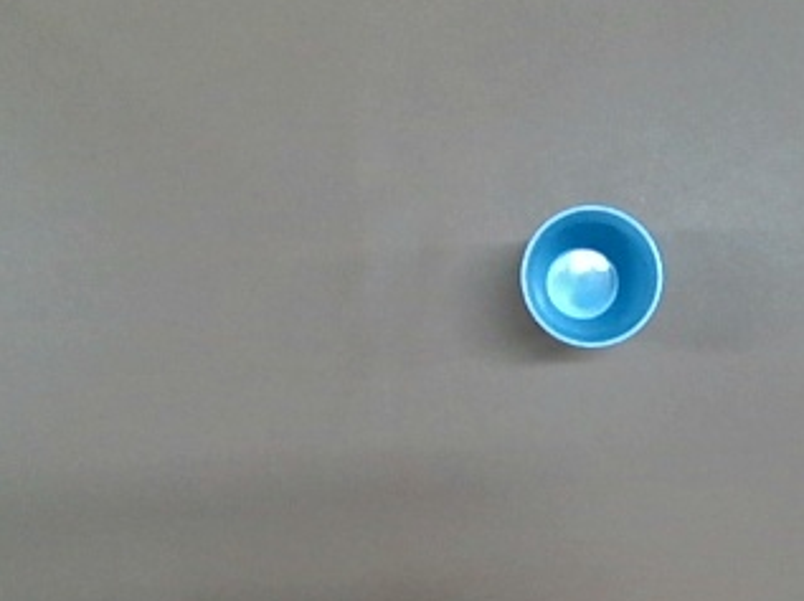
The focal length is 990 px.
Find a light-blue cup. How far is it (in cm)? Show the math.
Position in the image: (589, 270)
Endpoints: (521, 276), (663, 276)
Size in the image = 663 - 521 = 142 px
Actual size ~ 8.7 cm
Depth = focal length * actual size / size in the image = 990 * 8.7 / 142 = 60.7 cm
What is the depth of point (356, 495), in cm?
67.9
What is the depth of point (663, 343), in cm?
66.3
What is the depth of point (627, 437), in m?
0.67
